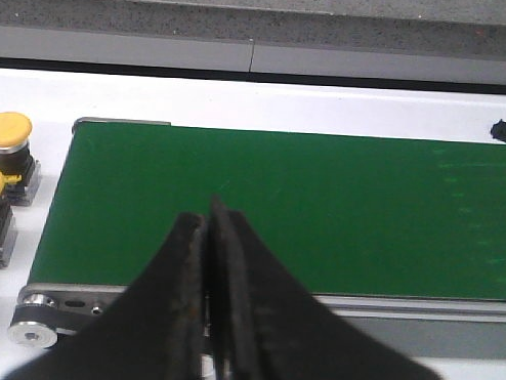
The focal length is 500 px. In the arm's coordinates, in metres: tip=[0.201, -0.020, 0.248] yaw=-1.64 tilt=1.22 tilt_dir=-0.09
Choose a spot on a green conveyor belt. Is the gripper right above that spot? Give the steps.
Green conveyor belt: at (365, 215)
Where the gripper would land: below the picture
Error right in the picture ≈ 0.129 m
Error up in the picture ≈ 0.167 m
Picture right, in the arm's axes = (cos(yaw), sin(yaw)) = (cos(-1.64), sin(-1.64)) = (-0.069, -0.998)
Picture up, in the arm's axes = (-sin(yaw), cos(yaw)) = (0.998, -0.069)
Move = error right * picture right + error up * picture up = 0.129 * (-0.069, -0.998) + 0.167 * (0.998, -0.069) = (0.158, -0.140) m
Target = tip + move = (0.201, -0.020) + (0.158, -0.140) = (0.359, -0.160) m
Distance to move = sqrt(0.158^2 + (-0.140)^2) = 0.211 m
Lined up (within 0.02 m)? 0.211 >= 0.02, so no
